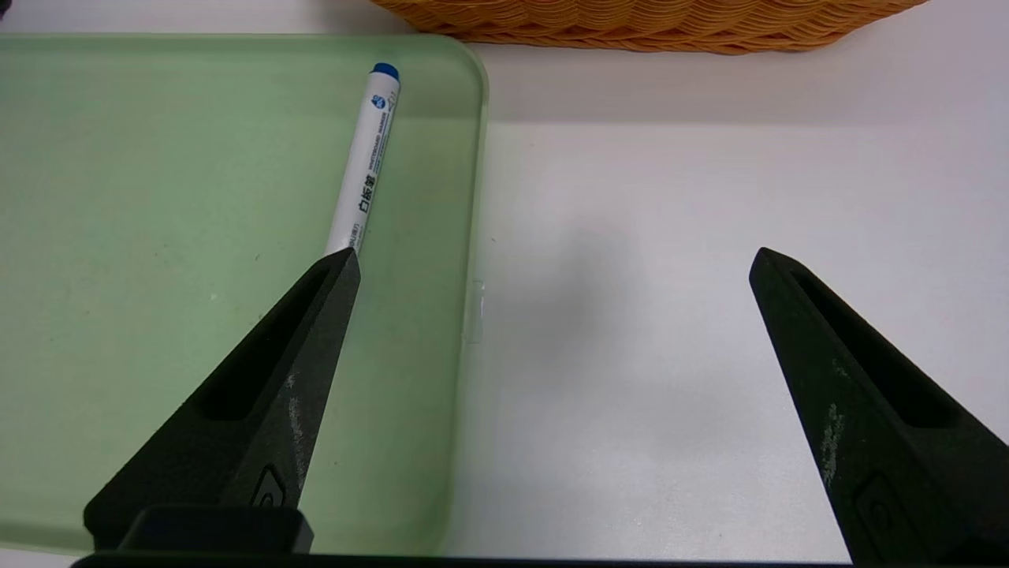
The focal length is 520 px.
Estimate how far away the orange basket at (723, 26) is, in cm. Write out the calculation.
Real size ≈ 21.8 cm
Edges: (415, 27), (859, 27)
Size in pixels = 859 - 415 = 444 px
Depth = focal length * real size / size in pixels = 520 * 21.8 / 444 = 25.5 cm
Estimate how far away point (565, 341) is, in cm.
24.9
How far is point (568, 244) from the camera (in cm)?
26.0
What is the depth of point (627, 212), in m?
0.26
